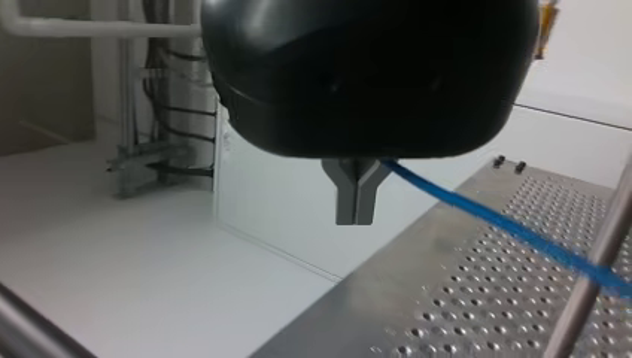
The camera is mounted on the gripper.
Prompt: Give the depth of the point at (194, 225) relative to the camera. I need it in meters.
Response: 1.711 meters

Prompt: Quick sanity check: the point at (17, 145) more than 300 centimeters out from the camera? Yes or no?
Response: No

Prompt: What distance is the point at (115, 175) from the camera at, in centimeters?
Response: 184.5 centimeters

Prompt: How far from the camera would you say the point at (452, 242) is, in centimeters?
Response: 39.2 centimeters

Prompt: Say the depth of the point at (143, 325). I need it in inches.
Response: 46.7 inches

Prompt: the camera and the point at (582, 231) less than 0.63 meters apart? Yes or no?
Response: Yes

